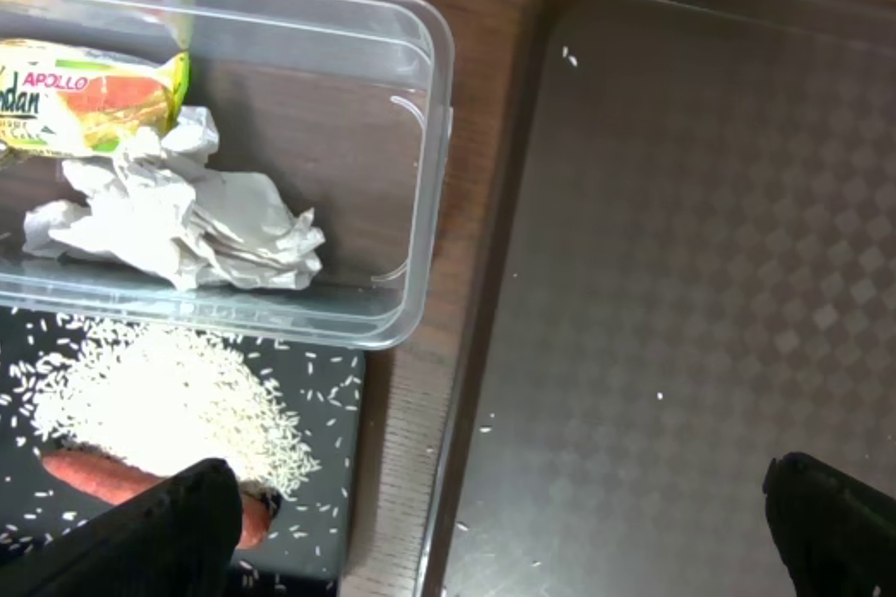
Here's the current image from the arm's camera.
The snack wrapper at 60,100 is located 314 millimetres from the end effector's fingertips.
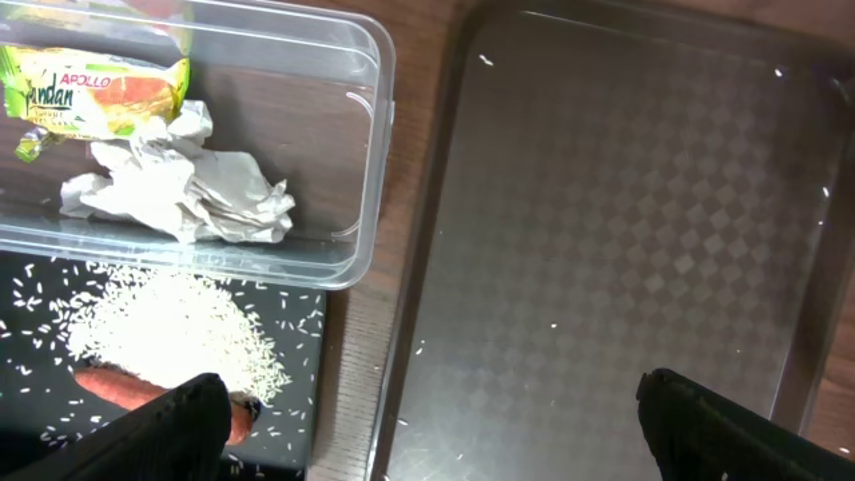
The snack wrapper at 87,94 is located 315 millimetres from the end effector's fingertips.
